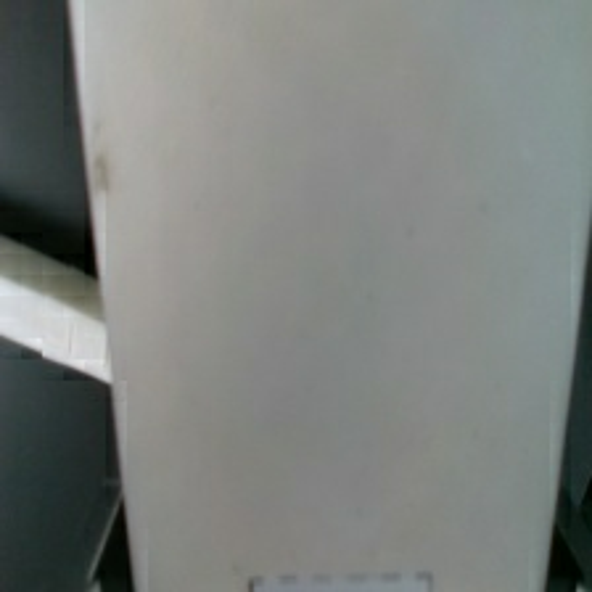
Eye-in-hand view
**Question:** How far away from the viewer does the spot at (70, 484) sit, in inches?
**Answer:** About 11.3 in.

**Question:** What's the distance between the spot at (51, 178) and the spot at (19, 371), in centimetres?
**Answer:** About 7.8 cm.

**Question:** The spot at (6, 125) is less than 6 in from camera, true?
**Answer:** No.

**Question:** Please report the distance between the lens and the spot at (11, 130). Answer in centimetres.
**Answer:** About 24.0 cm.

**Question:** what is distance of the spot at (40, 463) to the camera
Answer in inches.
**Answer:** About 11.1 in.

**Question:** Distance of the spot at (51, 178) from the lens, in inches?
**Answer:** About 9.7 in.

